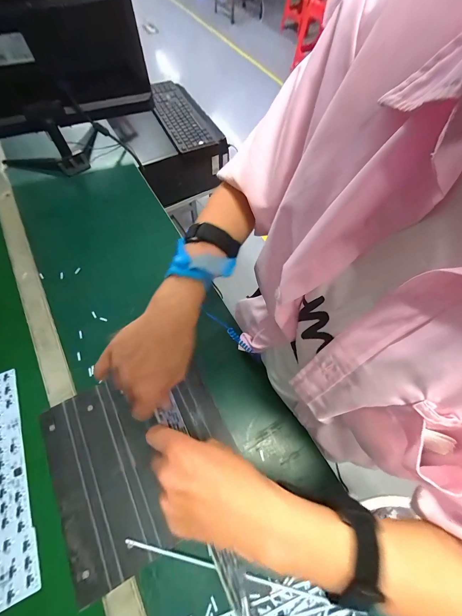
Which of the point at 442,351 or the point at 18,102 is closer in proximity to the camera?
the point at 442,351

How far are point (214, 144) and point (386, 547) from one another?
1020 mm

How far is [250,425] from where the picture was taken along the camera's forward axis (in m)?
0.419

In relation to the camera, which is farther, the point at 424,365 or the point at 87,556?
the point at 87,556

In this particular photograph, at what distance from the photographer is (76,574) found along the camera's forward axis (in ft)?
1.065

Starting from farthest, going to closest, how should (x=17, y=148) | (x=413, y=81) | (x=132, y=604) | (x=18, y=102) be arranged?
(x=17, y=148), (x=18, y=102), (x=132, y=604), (x=413, y=81)

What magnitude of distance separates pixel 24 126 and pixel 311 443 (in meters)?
0.901

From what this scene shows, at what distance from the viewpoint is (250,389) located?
0.442m

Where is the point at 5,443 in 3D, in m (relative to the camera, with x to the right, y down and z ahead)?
(-0.352, 0.212, 0.404)

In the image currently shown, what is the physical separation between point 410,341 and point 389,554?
144 millimetres

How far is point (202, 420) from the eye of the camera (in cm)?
41.1

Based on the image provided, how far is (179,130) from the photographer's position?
87.2 centimetres

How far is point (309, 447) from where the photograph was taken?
15.86 inches

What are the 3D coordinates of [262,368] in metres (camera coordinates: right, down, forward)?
(0.055, 0.107, 0.455)

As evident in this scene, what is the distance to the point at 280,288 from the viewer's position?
0.728ft

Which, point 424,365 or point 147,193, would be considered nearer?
point 424,365

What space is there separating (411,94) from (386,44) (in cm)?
3.9

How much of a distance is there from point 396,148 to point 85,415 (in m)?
0.488

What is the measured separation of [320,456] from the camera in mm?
395

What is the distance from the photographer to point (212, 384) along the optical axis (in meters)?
0.434

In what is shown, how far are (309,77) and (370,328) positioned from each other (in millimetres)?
202

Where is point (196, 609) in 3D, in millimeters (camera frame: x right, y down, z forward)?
(-43, 376, 325)

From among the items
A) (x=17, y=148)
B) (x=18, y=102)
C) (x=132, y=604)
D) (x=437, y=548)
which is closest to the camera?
(x=437, y=548)
